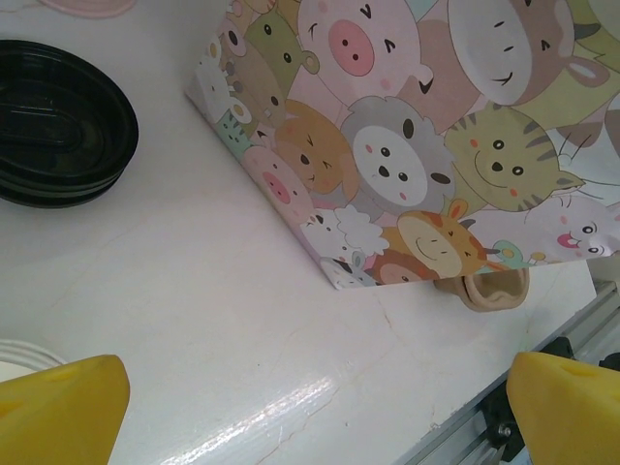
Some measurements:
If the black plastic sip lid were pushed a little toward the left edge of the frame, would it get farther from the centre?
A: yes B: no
A: yes
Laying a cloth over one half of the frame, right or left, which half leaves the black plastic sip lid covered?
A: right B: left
B: left
